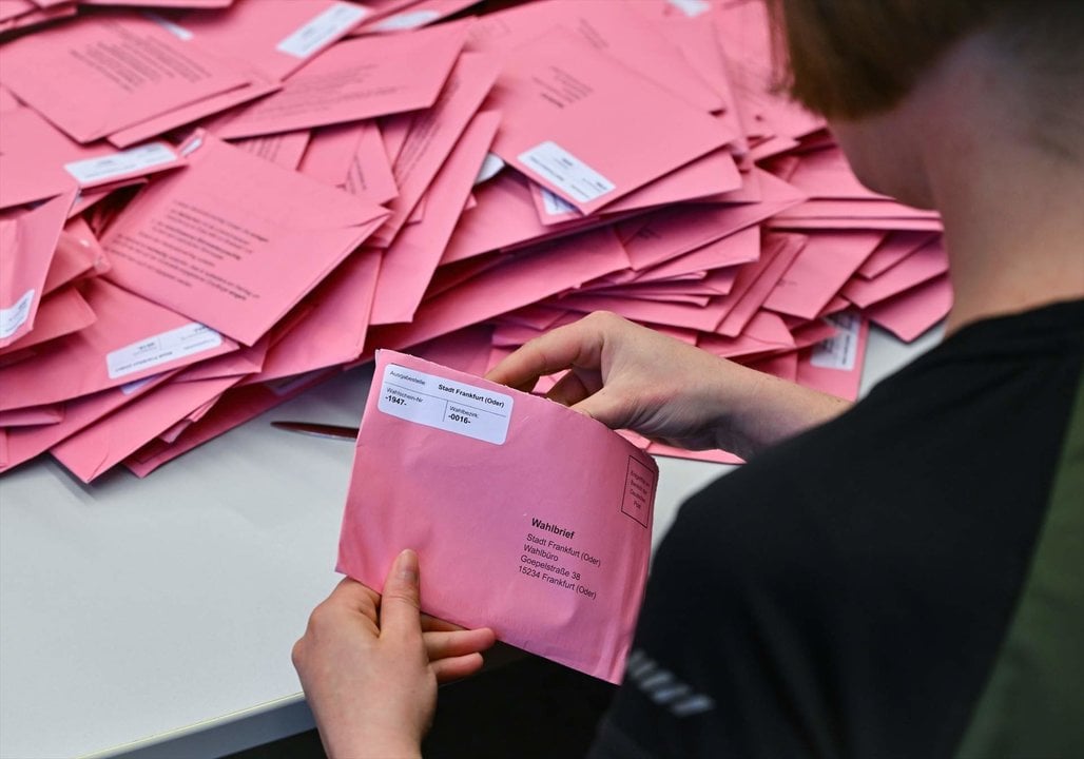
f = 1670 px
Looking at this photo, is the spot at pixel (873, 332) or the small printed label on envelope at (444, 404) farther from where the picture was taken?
The spot at pixel (873, 332).
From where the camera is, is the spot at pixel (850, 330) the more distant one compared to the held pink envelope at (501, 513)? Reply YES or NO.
YES.
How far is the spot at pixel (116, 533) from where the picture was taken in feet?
4.1ft.
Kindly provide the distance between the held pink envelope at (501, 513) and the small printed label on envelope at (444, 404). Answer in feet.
0.3ft.
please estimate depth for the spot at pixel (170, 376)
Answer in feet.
4.4ft.
